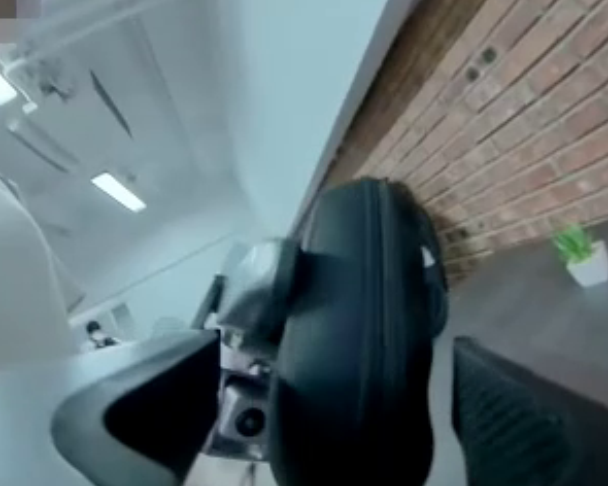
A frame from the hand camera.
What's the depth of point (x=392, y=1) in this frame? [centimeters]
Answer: Maybe 53.3cm.
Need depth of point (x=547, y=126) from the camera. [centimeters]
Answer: The depth is 50.1cm.
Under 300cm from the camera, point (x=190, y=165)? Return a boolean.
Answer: false
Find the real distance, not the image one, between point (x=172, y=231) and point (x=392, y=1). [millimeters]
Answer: Close to 4830mm.
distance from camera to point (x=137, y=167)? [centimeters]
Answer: The depth is 362.7cm.
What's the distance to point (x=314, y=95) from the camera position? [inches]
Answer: Around 42.5in.
